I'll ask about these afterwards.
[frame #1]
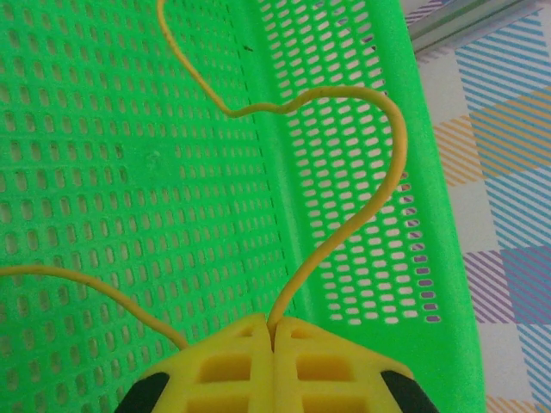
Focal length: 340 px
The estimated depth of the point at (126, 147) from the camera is 6.4 inches.
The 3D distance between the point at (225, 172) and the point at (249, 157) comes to 1.0 inches.
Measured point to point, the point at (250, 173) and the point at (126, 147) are 3.1 inches apart.
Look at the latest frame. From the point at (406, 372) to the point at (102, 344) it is 4.9 inches.
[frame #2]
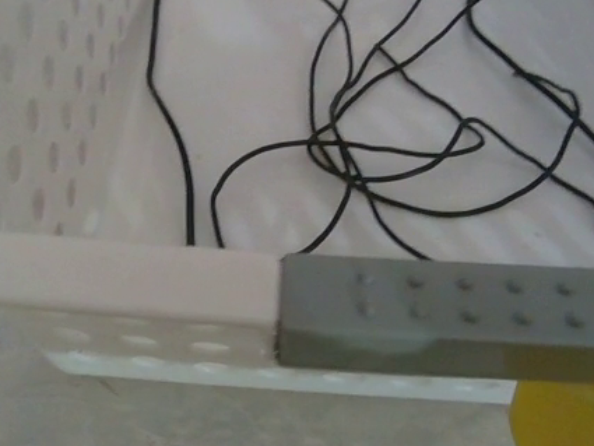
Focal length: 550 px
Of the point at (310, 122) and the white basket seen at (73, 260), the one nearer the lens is the white basket seen at (73, 260).
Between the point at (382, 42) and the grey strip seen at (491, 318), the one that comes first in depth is the grey strip seen at (491, 318).
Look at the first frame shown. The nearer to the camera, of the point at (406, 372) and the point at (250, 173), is the point at (406, 372).
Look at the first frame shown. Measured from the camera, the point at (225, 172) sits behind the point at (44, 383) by 3.2 inches.
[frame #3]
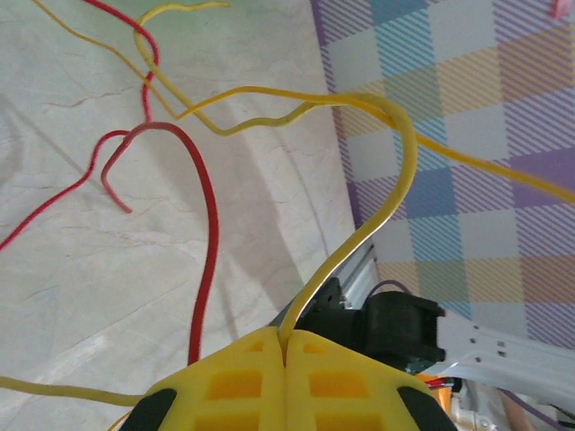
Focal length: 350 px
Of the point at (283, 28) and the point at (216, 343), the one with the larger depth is the point at (283, 28).
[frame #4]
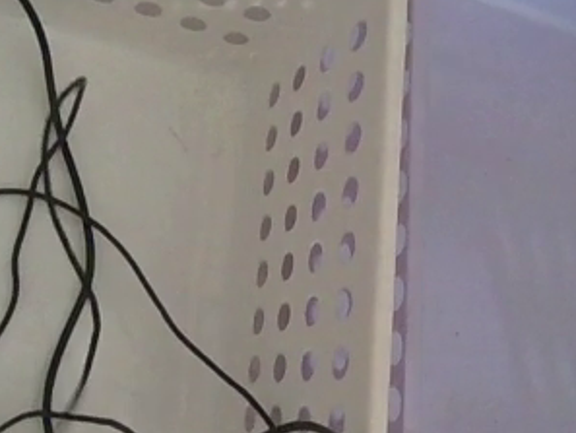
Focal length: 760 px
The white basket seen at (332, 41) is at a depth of 8.8 inches.
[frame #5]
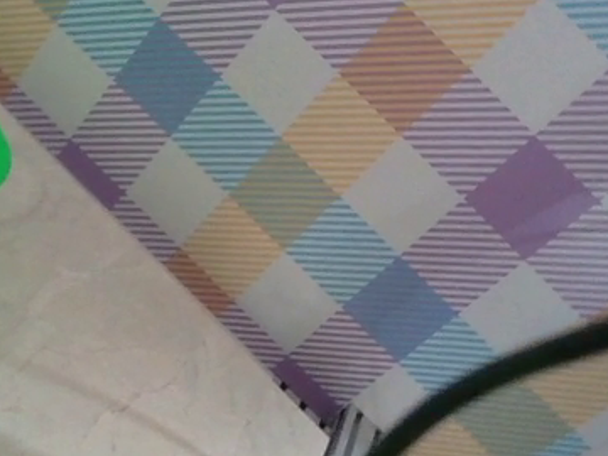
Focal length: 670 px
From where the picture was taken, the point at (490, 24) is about 24.4 inches away.
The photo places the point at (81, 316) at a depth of 21.2 inches.
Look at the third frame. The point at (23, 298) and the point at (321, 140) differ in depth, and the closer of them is the point at (23, 298).
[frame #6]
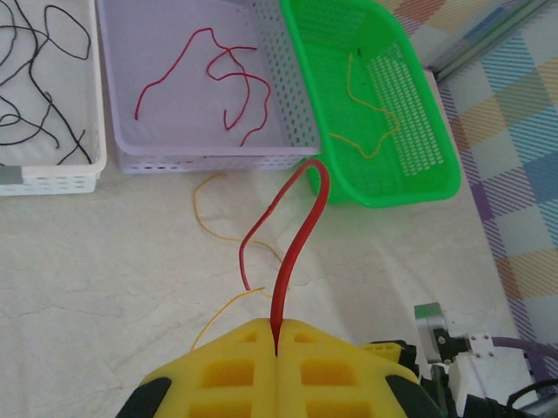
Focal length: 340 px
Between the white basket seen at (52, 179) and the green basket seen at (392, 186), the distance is 19.8 inches.
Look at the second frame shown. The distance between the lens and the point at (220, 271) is 2.8 inches.
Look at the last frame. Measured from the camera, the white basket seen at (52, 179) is 12.4 inches away.
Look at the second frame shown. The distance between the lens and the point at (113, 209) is 6.7 inches.
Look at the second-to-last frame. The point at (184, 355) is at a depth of 23.6 inches.
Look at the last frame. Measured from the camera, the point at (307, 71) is 17.9 inches away.
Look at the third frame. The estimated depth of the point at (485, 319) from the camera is 26.1 inches.
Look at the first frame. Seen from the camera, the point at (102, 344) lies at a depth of 5.5 inches.
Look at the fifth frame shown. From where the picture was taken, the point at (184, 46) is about 27.2 inches away.
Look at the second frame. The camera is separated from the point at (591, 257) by 6.9 inches.
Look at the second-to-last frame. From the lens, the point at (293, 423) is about 25.5 inches away.
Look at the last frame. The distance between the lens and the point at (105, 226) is 14.7 inches.
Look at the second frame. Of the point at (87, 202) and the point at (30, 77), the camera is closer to the point at (30, 77).
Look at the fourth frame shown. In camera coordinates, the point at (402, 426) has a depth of 7.0 inches.
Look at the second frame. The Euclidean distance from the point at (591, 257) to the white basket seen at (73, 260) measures 6.1 inches.
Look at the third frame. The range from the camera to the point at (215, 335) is 12.2 inches.
